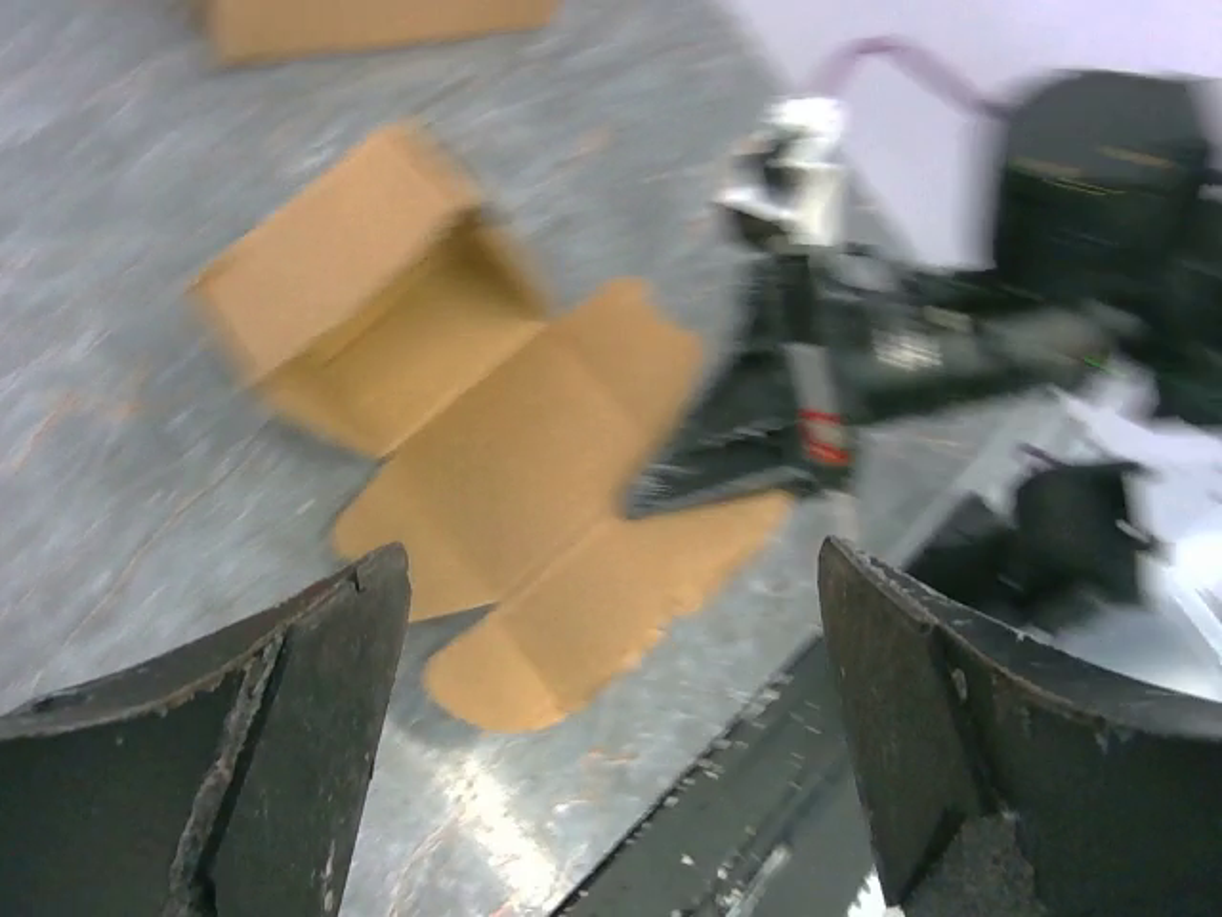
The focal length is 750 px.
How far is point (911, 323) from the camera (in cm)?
28.1
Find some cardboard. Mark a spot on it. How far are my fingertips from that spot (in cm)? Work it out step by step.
Where the fingertips would meet: at (610, 558), depth ≈ 14.9 cm
Cardboard: at (384, 316), depth ≈ 36.4 cm
Ahead = object depth - fingertip depth = 36.4 - 14.9 = 21.5 cm
Right of the fingertips ≈ -11.4 cm
Down from the fingertips ≈ -9.0 cm
Total distance = √(ahead² + right² + down²) = √(21.5² + (-11.4)² + (-9.0)²) = 25.9 cm
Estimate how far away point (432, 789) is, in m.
0.325
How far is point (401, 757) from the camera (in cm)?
32.4
